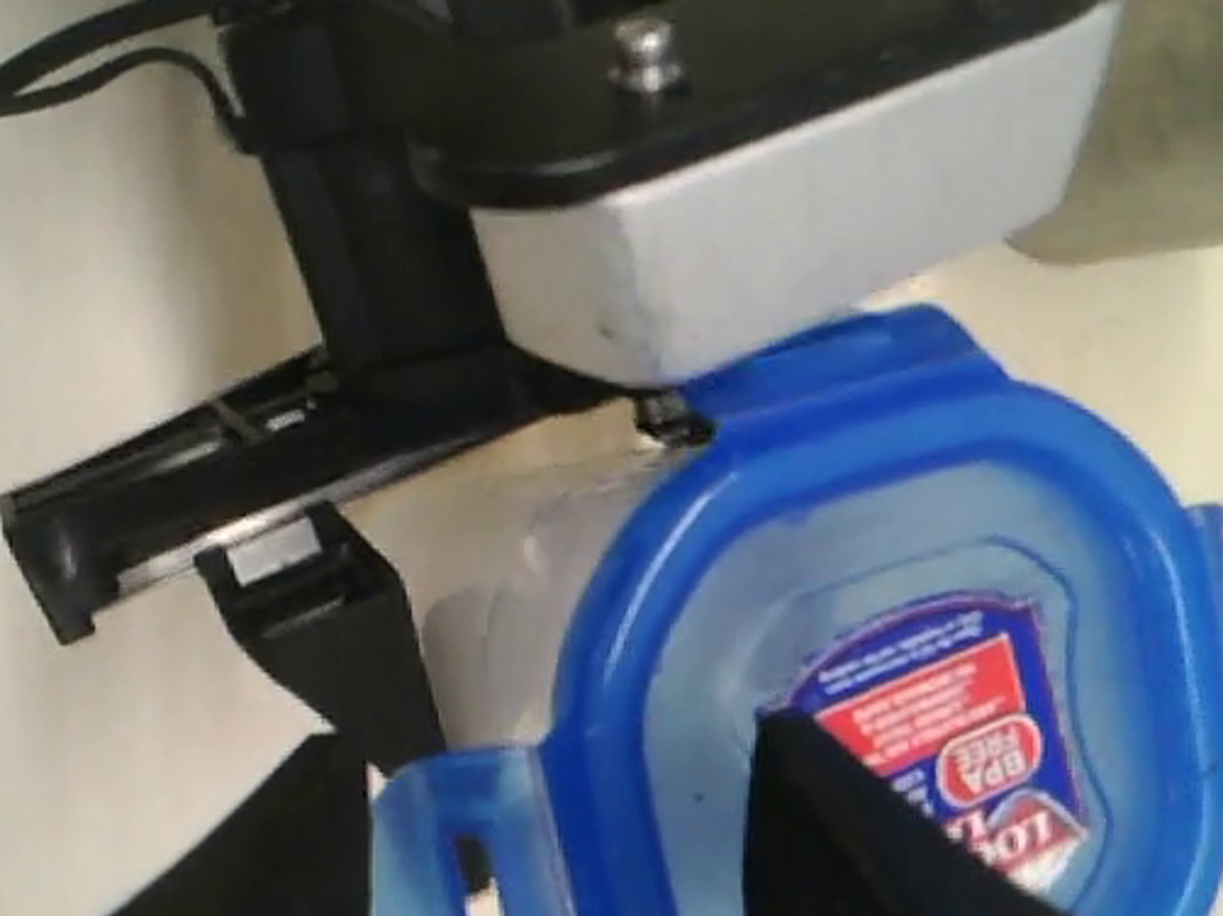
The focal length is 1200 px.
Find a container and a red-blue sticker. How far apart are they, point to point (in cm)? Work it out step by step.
Container: at (912, 549), depth ≈ 13.2 cm
Red-blue sticker: at (939, 695), depth ≈ 13.3 cm
Difference across the image ≈ 1.6 cm
Depth difference = 13.3 − 13.2 = 0.1 cm
Straight-line distance = √(difference across the image² + depth difference²) = √(1.6² + 0.1²) = 1.6 cm
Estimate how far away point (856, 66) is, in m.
0.119
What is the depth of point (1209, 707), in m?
0.137
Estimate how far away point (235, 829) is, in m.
0.094
